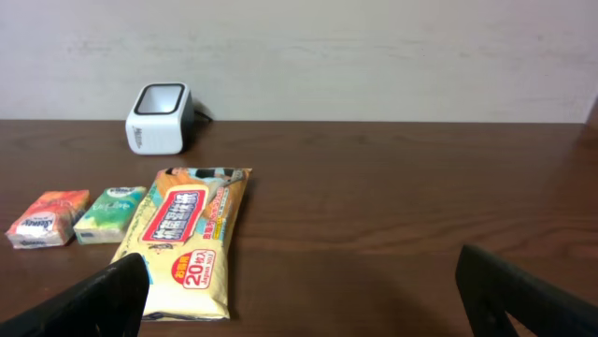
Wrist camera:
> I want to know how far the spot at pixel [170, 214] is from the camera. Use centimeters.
roughly 31 cm
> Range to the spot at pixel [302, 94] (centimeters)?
roughly 59 cm
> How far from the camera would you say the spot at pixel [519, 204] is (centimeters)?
roughly 38 cm
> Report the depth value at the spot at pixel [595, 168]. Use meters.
roughly 0.45 m
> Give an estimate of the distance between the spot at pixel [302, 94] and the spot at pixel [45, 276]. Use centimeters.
roughly 46 cm
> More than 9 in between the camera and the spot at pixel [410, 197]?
yes
